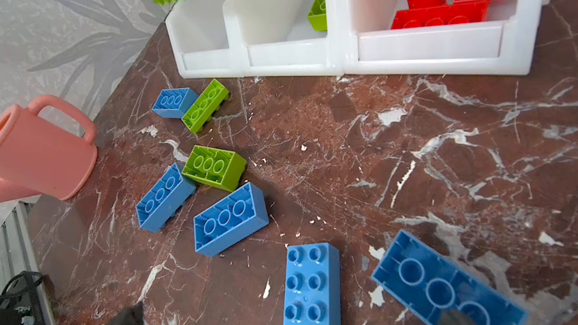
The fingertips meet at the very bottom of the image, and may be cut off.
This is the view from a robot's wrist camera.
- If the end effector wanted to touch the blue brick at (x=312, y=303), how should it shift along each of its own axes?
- Right 0.018 metres; down 0.076 metres; forward 0.066 metres
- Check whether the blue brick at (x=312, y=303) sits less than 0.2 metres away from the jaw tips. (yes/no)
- Yes
